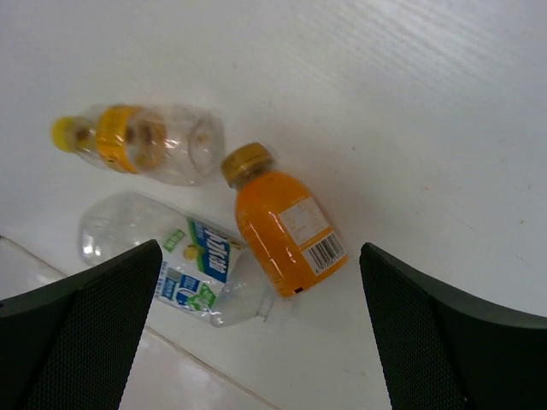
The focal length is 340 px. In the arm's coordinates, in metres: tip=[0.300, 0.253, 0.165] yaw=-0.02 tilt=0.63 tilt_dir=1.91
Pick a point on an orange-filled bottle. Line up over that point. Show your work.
Orange-filled bottle: at (287, 232)
Spot straight below the gripper: (299, 193)
Error right in the image: about -0.004 m
Error up in the image: about -0.025 m
Image right, in the arm's axes = (cos(yaw), sin(yaw)) = (cos(-0.02), sin(-0.02)) = (1.000, -0.020)
Image up, in the arm's axes = (-sin(yaw), cos(yaw)) = (0.020, 1.000)
Move = error right * image right + error up * image up = -0.004 * (1.000, -0.020) + (-0.025) * (0.020, 1.000) = (-0.005, -0.025) m
Target = tip + move = (0.300, 0.253) + (-0.005, -0.025) = (0.295, 0.228) m
Length of the move = sqrt((-0.005)^2 + (-0.025)^2) = 0.025 m
Lined up to begin with (within 0.02 m)? 0.025 >= 0.02, so no
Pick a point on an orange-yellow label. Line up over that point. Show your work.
Orange-yellow label: at (111, 136)
Spot straight below the gripper: (299, 193)
Error right in the image: about -0.142 m
Error up in the image: about 0.037 m
Image right, in the arm's axes = (cos(yaw), sin(yaw)) = (cos(-0.02), sin(-0.02)) = (1.000, -0.020)
Image up, in the arm's axes = (-sin(yaw), cos(yaw)) = (0.020, 1.000)
Move = error right * image right + error up * image up = -0.142 * (1.000, -0.020) + 0.037 * (0.020, 1.000) = (-0.141, 0.040) m
Target = tip + move = (0.300, 0.253) + (-0.141, 0.040) = (0.159, 0.293) m
Length of the move = sqrt((-0.141)^2 + 0.040^2) = 0.147 m
Lined up to begin with (within 0.02 m)? 0.147 >= 0.02, so no
